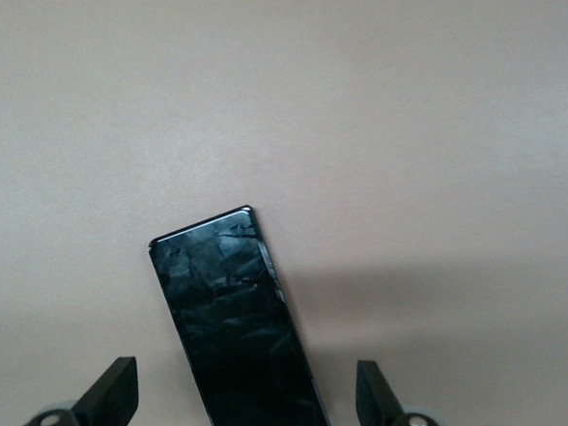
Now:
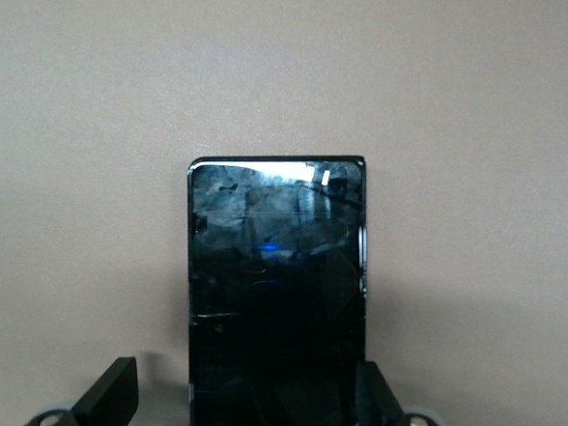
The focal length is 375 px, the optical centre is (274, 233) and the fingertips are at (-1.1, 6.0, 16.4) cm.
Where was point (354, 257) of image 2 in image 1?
[263, 267]
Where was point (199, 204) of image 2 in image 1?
[161, 268]
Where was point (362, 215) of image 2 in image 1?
[261, 241]
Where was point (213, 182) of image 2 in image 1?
[165, 251]
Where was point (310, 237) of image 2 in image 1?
[233, 264]
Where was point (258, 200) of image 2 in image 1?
[194, 253]
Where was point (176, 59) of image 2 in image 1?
[113, 164]
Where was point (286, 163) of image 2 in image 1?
[204, 225]
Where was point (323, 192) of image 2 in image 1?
[231, 235]
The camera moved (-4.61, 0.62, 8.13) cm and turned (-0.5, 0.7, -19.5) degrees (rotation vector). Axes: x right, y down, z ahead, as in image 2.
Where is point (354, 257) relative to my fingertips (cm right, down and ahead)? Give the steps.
Match in image 1: (263, 267)
Lens distortion: small
Corrected for the turn = (263, 267) rotated by (0.5, -0.7, 19.5) degrees = (248, 257)
Shift in x = 248 - 354 = -106 px
Pixels from centre = 248 - 274 = -26 px
Depth = (focal length * move right - pixels from centre * move ahead) / shift = (375 * (-4.61) - (-26) * 8.13) / (-106) = (-1728.75 - (-211.38)) / (-106) = -1517.37 / (-106) = 14.3 cm
Right of the camera = (x - centre x) * depth / focal length = (354 - 274) * 14.3 / 375 = 3.1 cm
Down from the camera = (y - centre y) * depth / focal length = (257 - 233) * 14.3 / 375 = 0.9 cm
From the fingertips = (right, down, depth) - fingertips = (3.1, 0.9, 14.3) - (-1.1, 6.0, 16.4) = (4.2, -5.1, -2.1) cm
Between the fingers? no
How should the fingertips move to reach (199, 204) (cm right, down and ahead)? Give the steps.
Match in image 1: (161, 268)
Lens distortion: small
Corrected for the turn = (161, 268) rotated by (0.5, -0.7, 19.5) degrees = (151, 224)
Shift in x = 151 - 199 = -48 px
Pixels from centre = 151 - 274 = -123 px
Depth = (focal length * move right - pixels from centre * move ahead) / shift = (375 * (-4.61) - (-123) * 8.13) / (-48) = (-1728.75 - (-999.99)) / (-48) = -728.76 / (-48) = 15.2 cm
Right of the camera = (x - centre x) * depth / focal length = (199 - 274) * 15.2 / 375 = -3.0 cm
Down from the camera = (y - centre y) * depth / focal length = (204 - 233) * 15.2 / 375 = -1.2 cm
From the fingertips = (right, down, depth) - fingertips = (-3.0, -1.2, 15.2) - (-1.1, 6.0, 16.4) = (-1.9, -7.2, -1.2) cm
Between the fingers? no
